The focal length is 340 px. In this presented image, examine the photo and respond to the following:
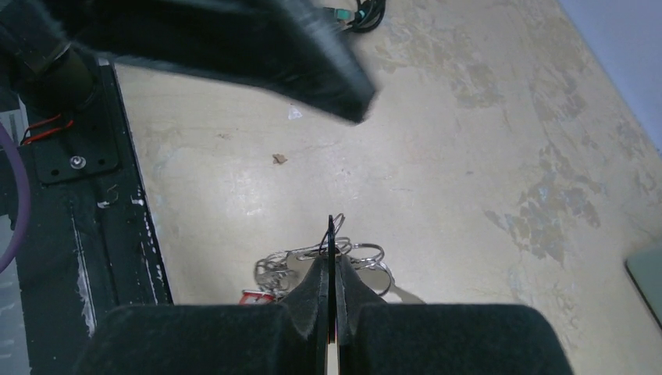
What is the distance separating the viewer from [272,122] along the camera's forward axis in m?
0.403

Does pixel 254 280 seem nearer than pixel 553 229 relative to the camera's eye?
Yes

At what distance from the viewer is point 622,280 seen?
43.1 cm

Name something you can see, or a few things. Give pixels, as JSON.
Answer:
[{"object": "keyring", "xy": [367, 246]}, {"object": "red-headed key", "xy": [254, 297]}, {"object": "keys", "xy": [269, 275]}]

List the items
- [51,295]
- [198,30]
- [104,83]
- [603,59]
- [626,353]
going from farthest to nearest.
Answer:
1. [603,59]
2. [626,353]
3. [104,83]
4. [51,295]
5. [198,30]

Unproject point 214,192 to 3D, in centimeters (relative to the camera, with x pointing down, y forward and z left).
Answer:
(0.1, 36.2, 13.2)

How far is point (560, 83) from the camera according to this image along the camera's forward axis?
0.527 m

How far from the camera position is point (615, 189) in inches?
18.88

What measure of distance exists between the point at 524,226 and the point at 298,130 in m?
0.307

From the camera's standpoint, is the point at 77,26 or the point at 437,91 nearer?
the point at 77,26

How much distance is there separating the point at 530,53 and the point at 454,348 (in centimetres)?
63.0

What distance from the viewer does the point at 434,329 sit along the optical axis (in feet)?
0.107

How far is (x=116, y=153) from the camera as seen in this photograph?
34.6cm

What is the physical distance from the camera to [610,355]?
0.394 metres

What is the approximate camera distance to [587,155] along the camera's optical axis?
489 millimetres

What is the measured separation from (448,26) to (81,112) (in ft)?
1.635

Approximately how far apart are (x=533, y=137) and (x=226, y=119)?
1.367 ft

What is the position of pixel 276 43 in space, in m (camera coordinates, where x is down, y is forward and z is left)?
(-0.032, 0.072, 0.013)
